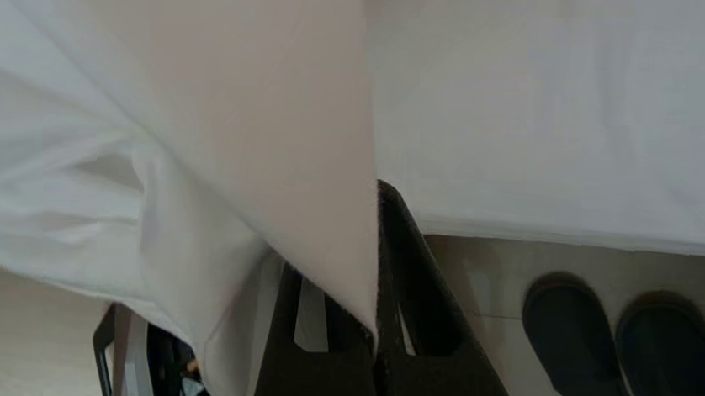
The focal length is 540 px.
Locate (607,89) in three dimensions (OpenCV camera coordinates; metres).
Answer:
(0.125, -0.053, 0.280)

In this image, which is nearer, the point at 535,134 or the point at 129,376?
the point at 535,134

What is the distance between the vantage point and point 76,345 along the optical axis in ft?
3.93

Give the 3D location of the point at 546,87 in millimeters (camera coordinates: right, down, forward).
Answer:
(98, -56, 287)

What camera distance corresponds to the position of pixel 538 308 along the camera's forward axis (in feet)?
2.90

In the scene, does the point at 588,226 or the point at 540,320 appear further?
the point at 540,320

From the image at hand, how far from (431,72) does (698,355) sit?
76.3 cm

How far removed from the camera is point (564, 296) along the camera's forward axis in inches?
34.12

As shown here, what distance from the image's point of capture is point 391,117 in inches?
12.28

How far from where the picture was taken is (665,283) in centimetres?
85.0

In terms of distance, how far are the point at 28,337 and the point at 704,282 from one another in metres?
1.37

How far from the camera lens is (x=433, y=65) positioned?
29.9 cm

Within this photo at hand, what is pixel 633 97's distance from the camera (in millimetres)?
278

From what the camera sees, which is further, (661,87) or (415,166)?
(415,166)

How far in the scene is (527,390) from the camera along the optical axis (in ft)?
3.12

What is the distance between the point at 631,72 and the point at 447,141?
0.09 metres

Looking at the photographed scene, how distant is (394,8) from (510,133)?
91 millimetres

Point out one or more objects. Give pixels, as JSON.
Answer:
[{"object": "duvet", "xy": [246, 121]}]
